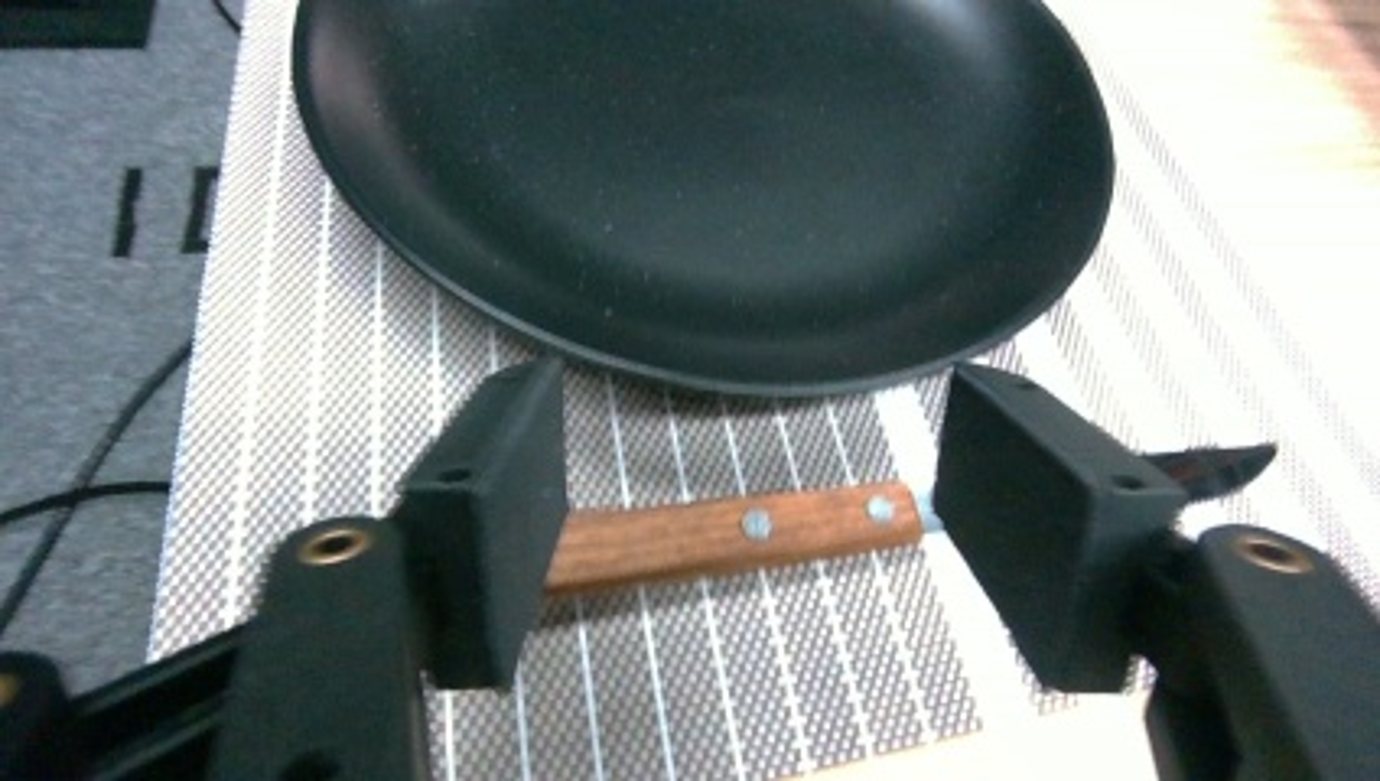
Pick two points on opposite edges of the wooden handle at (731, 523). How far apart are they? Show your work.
Actual size ≈ 1.3 cm
Edges: (728, 500), (737, 568)
Size in pixels = √((737 - 728)² + (568 - 500)²) = 69 px
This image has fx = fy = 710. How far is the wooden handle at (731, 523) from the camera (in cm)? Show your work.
Depth = focal length × actual size / size in pixels = 710 × 1.3 / 69 = 13.4 cm
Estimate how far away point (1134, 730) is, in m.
0.144
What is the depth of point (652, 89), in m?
0.205
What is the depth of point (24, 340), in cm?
78.2
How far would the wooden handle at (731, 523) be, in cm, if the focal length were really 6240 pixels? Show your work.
Depth = focal length × actual size / size in pixels = 6240 × 1.3 / 69 = 117.6 cm
